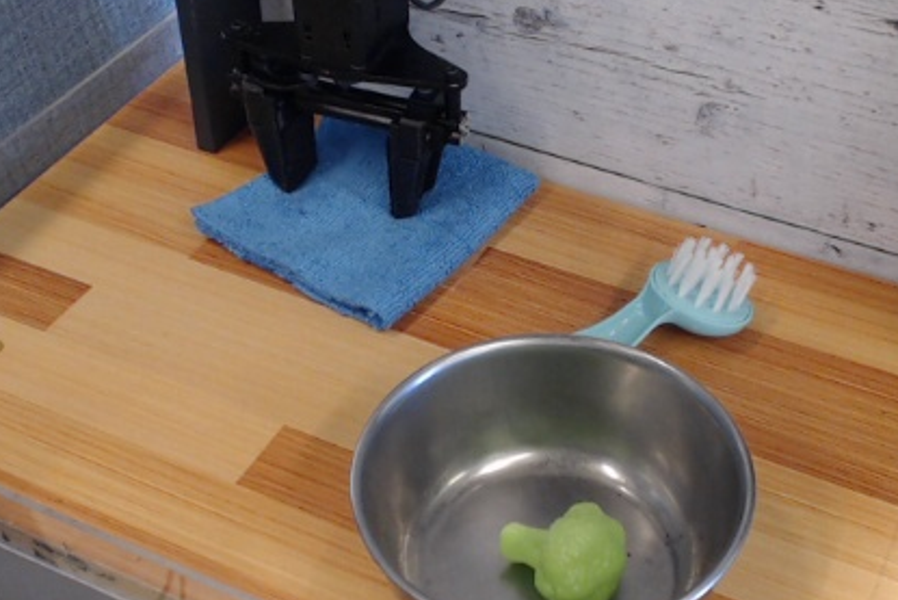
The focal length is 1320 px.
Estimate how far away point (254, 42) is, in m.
0.527
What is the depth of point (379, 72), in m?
0.512
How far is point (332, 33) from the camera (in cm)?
50.4
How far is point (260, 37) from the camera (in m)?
0.529
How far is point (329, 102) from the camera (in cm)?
53.7
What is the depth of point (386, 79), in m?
0.511
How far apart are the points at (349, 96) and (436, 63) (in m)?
0.040
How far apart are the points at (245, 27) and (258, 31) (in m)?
0.007
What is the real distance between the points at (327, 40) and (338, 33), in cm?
0.6
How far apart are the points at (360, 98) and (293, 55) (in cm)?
3.1
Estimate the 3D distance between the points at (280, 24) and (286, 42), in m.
0.013
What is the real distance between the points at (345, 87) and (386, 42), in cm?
2.6
